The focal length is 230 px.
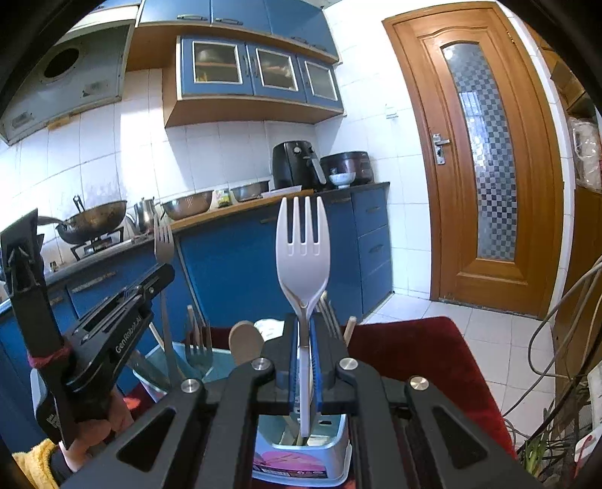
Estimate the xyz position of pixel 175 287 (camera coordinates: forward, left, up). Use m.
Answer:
(0.609, 0.376, -0.077)

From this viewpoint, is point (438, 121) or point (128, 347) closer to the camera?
point (128, 347)

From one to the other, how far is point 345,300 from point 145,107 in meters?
1.511

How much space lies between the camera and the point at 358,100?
1251 millimetres

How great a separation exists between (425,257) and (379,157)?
2.350 feet

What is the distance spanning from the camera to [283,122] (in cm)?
138.5

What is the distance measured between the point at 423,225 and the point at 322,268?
1.415 m

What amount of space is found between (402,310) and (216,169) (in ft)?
4.629

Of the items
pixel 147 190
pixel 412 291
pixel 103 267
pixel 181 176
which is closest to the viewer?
pixel 103 267

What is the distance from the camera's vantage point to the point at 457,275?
1193mm

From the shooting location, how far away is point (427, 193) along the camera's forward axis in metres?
1.199

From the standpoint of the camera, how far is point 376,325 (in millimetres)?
403

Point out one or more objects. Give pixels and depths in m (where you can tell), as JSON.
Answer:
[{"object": "red patterned cloth", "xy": [414, 361], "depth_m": 0.296}, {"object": "caddy", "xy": [331, 447], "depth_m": 0.117}, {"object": "white plastic fork", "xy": [303, 245]}, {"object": "wooden spoon", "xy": [247, 344], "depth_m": 0.159}, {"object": "metal fork", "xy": [198, 350], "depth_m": 0.171}]

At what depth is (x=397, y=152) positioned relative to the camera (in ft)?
4.041

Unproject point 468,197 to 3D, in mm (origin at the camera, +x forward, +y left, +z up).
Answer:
(1011, -933, 358)

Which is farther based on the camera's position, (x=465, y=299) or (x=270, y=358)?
(x=465, y=299)

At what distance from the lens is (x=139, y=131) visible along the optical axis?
809 mm

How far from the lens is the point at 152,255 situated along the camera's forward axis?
55.2cm
